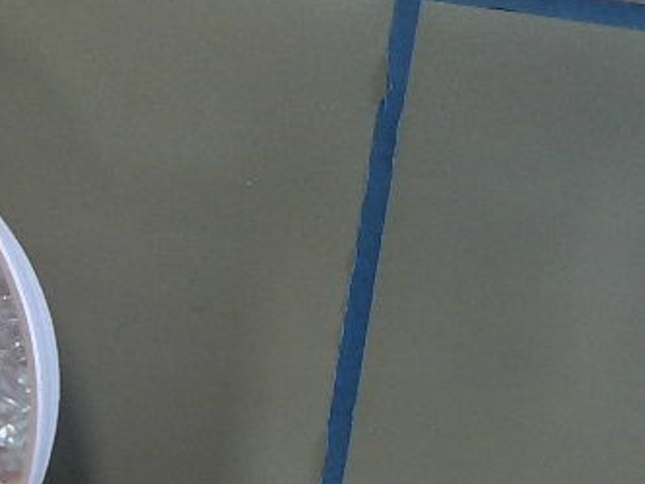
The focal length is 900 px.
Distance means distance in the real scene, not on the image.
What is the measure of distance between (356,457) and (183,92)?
0.529 feet

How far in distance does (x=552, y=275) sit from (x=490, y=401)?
55mm

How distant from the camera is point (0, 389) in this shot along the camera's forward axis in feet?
1.012

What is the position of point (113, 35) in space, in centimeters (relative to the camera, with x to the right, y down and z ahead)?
(-8.3, -8.2, 36.5)

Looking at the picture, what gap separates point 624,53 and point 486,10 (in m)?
0.056

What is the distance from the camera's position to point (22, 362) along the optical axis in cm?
30.9

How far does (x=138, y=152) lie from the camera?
362mm

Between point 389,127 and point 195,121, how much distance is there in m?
0.077

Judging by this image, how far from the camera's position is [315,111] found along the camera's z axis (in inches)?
14.16

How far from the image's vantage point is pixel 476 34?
357 mm

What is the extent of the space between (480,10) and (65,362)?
0.216m

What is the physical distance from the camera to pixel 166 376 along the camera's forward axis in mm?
359

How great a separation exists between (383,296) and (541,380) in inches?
2.76

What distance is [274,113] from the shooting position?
36.0 centimetres

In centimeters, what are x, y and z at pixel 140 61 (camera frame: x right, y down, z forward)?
(-7.2, -7.2, 36.4)

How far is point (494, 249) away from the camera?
354mm

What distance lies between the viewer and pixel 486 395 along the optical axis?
35.2 cm

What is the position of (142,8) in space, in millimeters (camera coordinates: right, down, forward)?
(-72, -93, 365)
